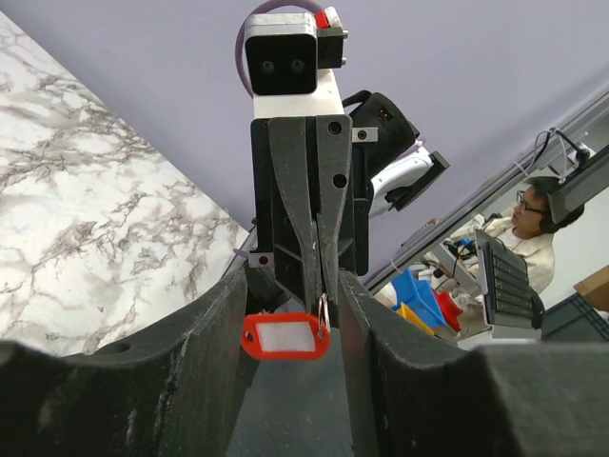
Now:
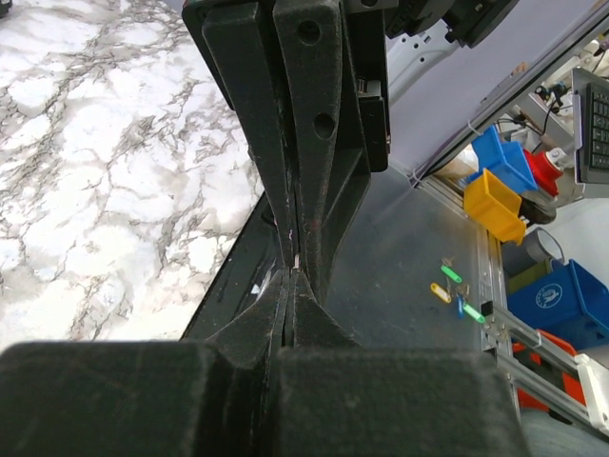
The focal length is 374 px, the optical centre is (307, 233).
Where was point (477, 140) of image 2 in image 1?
[397, 277]
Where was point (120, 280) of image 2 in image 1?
hidden
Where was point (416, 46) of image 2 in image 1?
hidden
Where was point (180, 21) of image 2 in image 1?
[138, 138]
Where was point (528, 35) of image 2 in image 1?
[437, 198]
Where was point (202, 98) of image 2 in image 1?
[147, 210]
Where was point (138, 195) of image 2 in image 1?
[62, 305]
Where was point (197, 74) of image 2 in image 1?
[145, 188]
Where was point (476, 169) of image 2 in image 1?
[394, 303]
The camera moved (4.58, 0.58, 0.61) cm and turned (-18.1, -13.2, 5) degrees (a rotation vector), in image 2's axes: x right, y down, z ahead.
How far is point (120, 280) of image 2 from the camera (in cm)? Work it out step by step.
Same point in image 1: hidden, so can't triangulate
Depth ~ 43.1 cm
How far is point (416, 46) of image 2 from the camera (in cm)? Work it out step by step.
Same point in image 1: hidden, so can't triangulate
Depth ~ 47.1 cm
